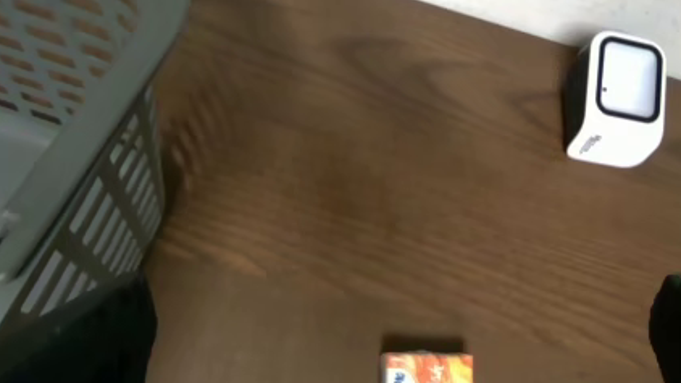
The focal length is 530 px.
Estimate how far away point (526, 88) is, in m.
0.602
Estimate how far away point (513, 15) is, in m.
0.628
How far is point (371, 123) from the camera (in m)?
0.537
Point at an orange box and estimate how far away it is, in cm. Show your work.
Position in the image: (430, 380)
Opposite edges: (384, 379), (472, 379)
Size in the image = 472 - 384 = 88 px
Actual size: about 6.9 cm
Distance from the camera = focal length * actual size / size in the image = 530 * 6.9 / 88 = 41.6 cm
